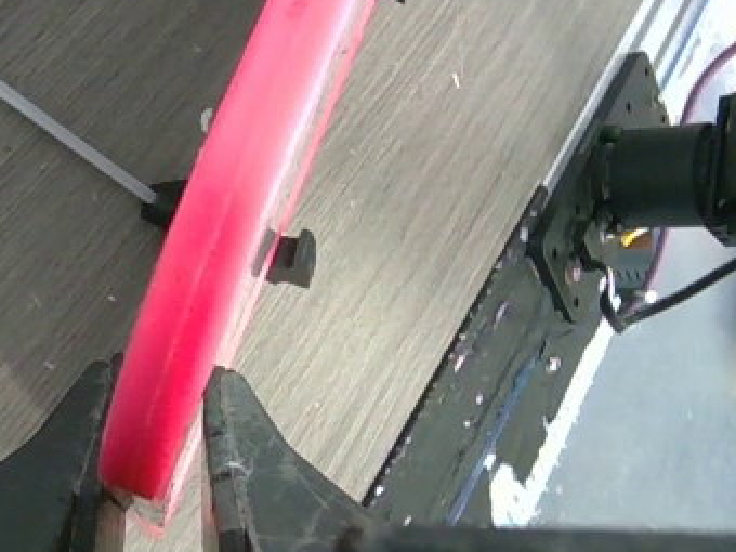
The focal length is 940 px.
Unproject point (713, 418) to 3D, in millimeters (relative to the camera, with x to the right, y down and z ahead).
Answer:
(265, 113, 806)

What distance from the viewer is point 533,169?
577mm

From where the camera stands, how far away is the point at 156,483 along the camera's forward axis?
10.8cm

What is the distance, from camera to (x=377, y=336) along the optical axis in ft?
1.487

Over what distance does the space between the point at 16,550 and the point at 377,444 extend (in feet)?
1.283

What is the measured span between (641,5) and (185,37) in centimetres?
44.3

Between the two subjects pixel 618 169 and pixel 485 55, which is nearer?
pixel 485 55

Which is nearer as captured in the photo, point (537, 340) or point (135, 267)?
point (135, 267)

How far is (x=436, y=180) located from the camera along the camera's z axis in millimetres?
492

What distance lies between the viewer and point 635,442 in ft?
2.253

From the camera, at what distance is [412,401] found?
47.8 cm

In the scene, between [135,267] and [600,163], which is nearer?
[135,267]

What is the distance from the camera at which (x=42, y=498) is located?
8.5 cm

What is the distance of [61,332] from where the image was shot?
0.306m

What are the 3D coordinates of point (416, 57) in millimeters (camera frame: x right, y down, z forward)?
(22, -108, 476)

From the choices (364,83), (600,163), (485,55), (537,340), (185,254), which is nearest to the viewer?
(185,254)

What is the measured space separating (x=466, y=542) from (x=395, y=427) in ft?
1.431

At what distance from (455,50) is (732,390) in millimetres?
467

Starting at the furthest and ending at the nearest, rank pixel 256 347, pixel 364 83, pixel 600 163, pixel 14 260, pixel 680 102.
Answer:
pixel 680 102, pixel 600 163, pixel 364 83, pixel 256 347, pixel 14 260

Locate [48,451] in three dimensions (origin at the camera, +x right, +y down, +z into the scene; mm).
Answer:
(-35, 20, 99)

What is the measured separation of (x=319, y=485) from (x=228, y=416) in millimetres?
23

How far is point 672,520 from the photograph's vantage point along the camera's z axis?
74.4 cm

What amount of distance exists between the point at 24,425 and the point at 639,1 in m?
0.556
